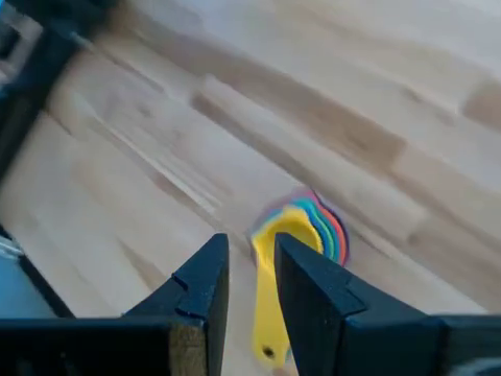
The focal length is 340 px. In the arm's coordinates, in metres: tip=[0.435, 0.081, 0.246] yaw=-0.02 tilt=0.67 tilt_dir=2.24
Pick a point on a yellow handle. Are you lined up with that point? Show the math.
Yellow handle: pixel (291, 222)
Spot straight below the gripper: (338, 240)
Error right in the image: about -0.035 m
Error up in the image: about 0.013 m
Image right, in the arm's axes = (cos(yaw), sin(yaw)) = (cos(-0.02), sin(-0.02)) = (1.000, -0.020)
Image up, in the arm's axes = (-sin(yaw), cos(yaw)) = (0.020, 1.000)
Move = error right * image right + error up * image up = -0.035 * (1.000, -0.020) + 0.013 * (0.020, 1.000) = (-0.035, 0.014) m
Target = tip + move = (0.435, 0.081) + (-0.035, 0.014) = (0.400, 0.095) m
Distance to move = sqrt((-0.035)^2 + 0.014^2) = 0.038 m
Lined up (within 0.02 m)? 0.038 >= 0.02, so no
